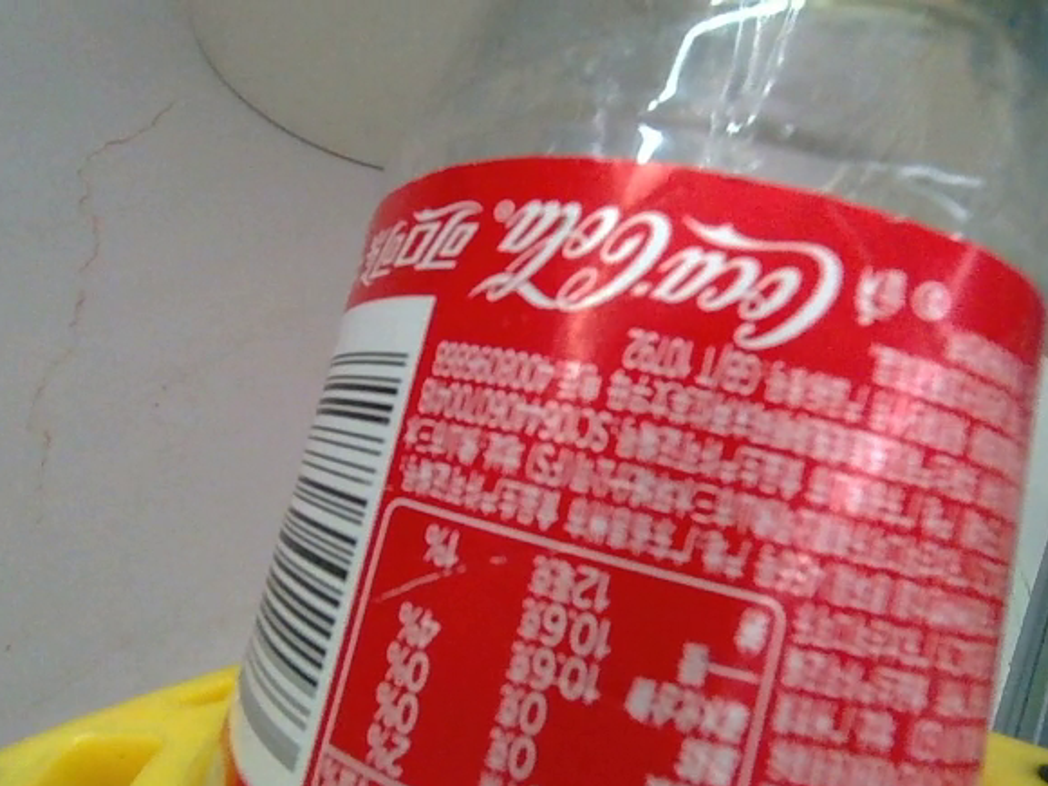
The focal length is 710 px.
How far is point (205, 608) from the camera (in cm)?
23.5
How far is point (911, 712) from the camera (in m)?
0.051
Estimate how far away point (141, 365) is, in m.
0.273
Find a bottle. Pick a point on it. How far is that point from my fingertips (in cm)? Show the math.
Where the fingertips would meet: at (507, 697), depth ≈ 9.4 cm
Bottle: at (636, 586), depth ≈ 5.0 cm
Forward = object depth - fingertip depth = 5.0 - 9.4 = -4.4 cm
Right of the fingertips ≈ 0.8 cm
Down from the fingertips ≈ -2.4 cm
Total distance = √(forward² + right² + down²) = √((-4.4)² + 0.8² + (-2.4)²) = 5.1 cm
